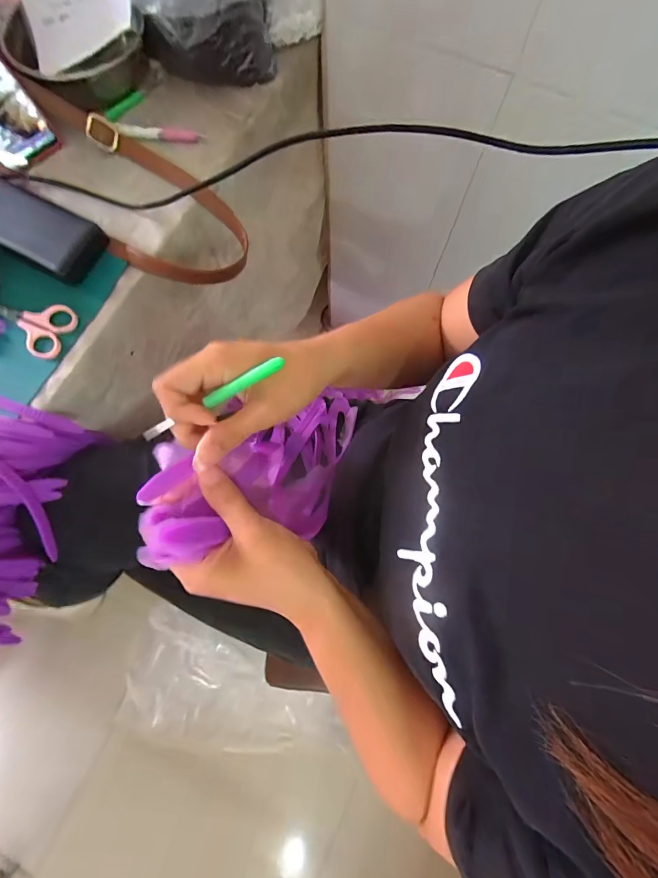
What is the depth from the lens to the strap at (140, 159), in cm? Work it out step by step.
Edges: (22, 85), (245, 230)
Actual size across the line of sight ~ 30.6 cm
Size in pixels = sqrt((245 - 22)**2 + (230 - 85)**2) = 266 px
Focal length ~ 360 px
Depth = focal length * actual size / size in pixels = 360 * 30.6 / 266 = 41.4 cm
